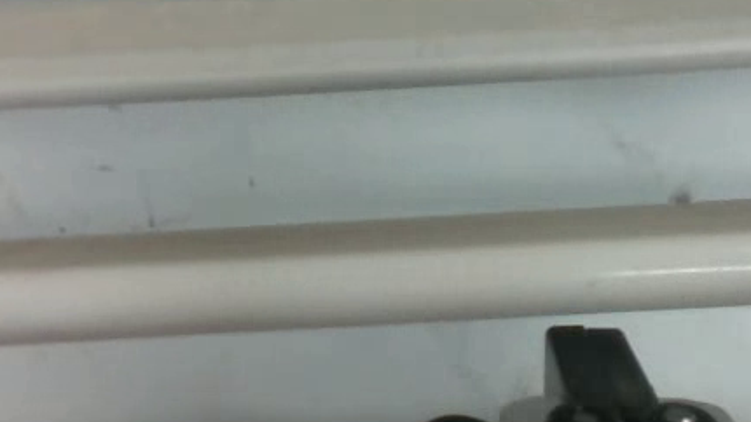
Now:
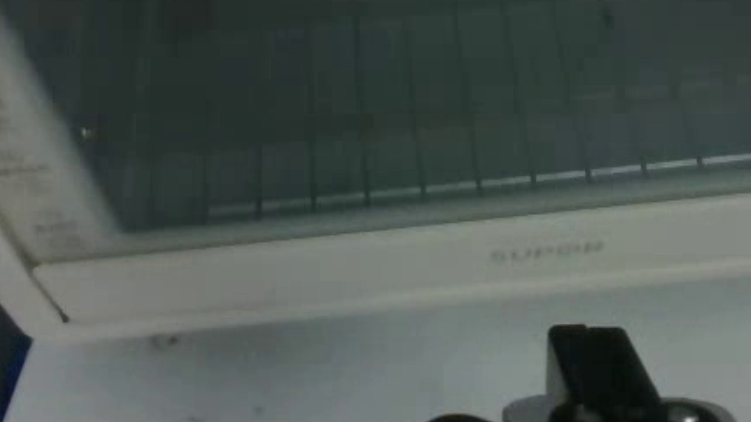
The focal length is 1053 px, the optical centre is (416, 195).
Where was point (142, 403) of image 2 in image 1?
out of view
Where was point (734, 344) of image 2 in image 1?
out of view
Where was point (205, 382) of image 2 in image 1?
out of view
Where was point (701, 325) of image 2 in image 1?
out of view
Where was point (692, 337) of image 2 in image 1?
out of view
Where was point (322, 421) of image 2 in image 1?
out of view
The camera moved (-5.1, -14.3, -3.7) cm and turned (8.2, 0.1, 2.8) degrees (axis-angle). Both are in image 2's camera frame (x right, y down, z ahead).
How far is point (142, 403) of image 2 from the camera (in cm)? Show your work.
Match in image 1: out of view, so can't triangulate
Depth ≈ 43.8 cm
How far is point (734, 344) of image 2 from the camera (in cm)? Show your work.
Match in image 1: out of view, so can't triangulate
Depth ≈ 43.4 cm
